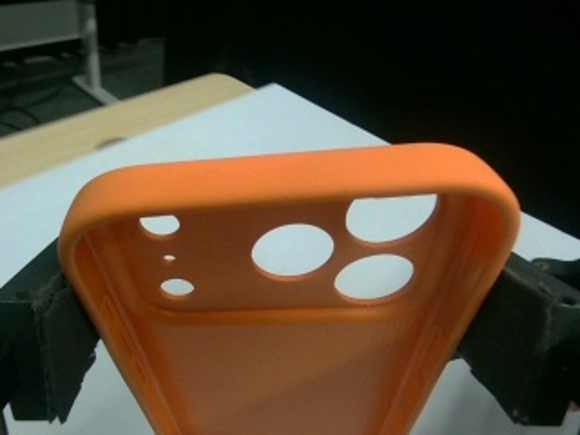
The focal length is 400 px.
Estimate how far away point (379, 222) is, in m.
0.364
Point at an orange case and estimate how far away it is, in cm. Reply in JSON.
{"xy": [258, 356], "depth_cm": 9.4}
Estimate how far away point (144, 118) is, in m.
0.472
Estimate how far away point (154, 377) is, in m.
0.100
